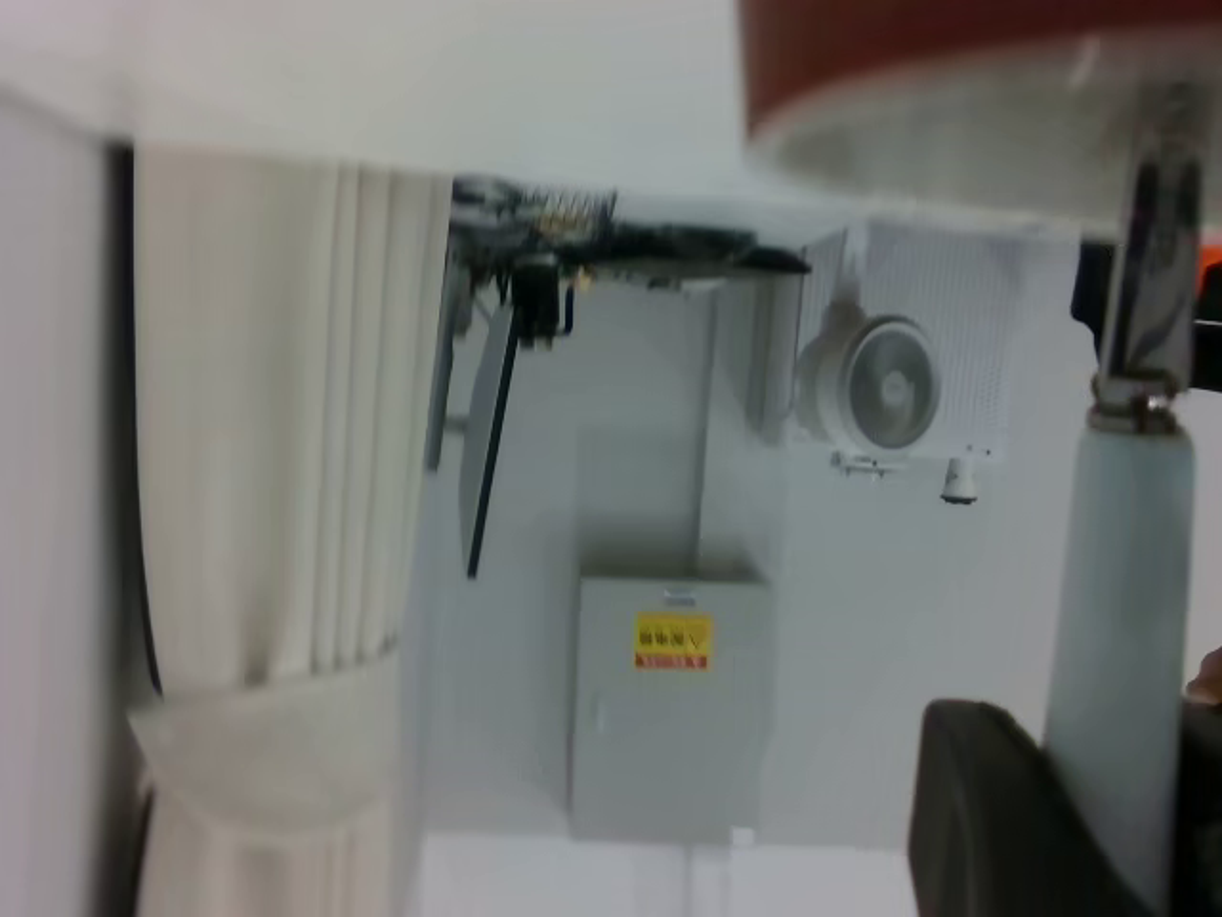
### Distance of the yellow warning label from the lens?
2.1 metres.

### Width of the yellow warning label please.
0.1 metres.

